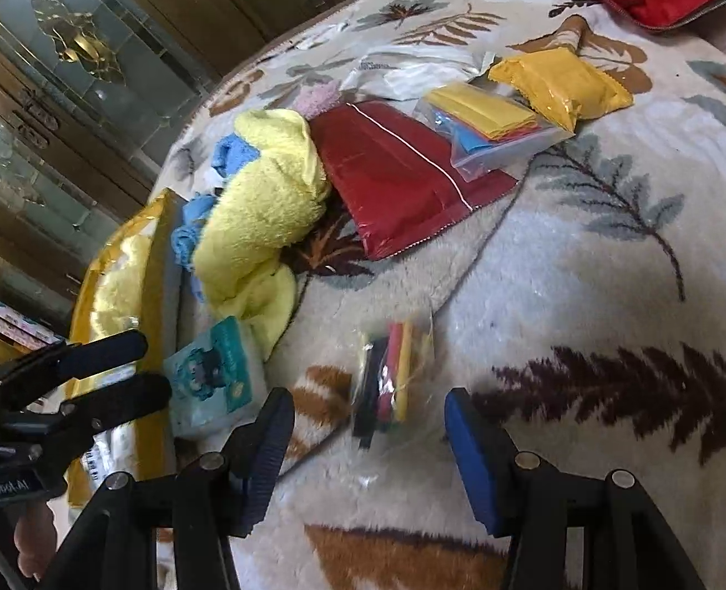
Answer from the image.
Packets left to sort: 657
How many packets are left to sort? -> There are 657 packets left to sort.
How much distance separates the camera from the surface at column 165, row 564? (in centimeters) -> 14.1
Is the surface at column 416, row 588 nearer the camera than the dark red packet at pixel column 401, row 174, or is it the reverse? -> surface at column 416, row 588
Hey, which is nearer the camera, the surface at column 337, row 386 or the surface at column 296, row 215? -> surface at column 337, row 386
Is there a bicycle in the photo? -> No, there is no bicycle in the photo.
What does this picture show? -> Black gripper fingers are held over a patterned, leaf-print blanket where a small clear packet with coloured strips lies among colourful packets and yellow and blue cloths.
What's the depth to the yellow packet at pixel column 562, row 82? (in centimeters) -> 14.0
